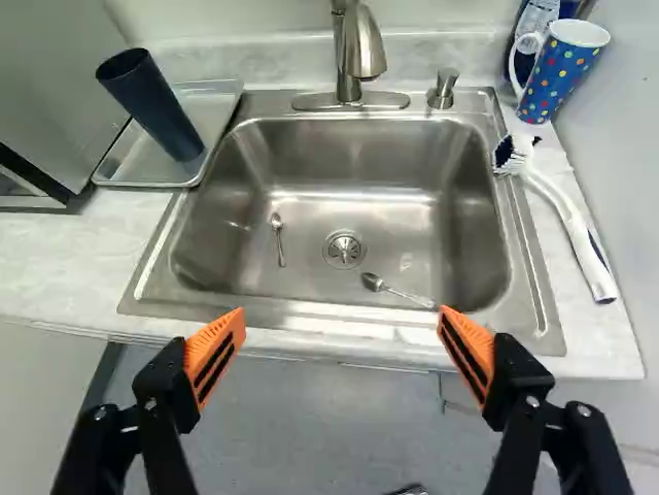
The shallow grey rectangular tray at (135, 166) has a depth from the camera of 50.9 centimetres.
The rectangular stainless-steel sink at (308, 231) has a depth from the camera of 66.0 centimetres.
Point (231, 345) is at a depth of 16.4 centimetres.
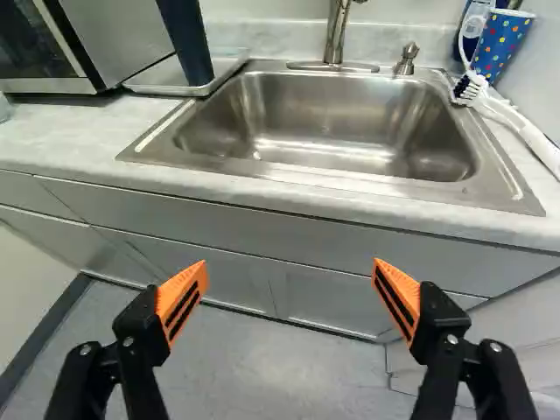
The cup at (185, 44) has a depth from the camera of 46.0 centimetres.
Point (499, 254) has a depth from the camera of 28.4 centimetres.
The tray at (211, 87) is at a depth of 47.3 centimetres.
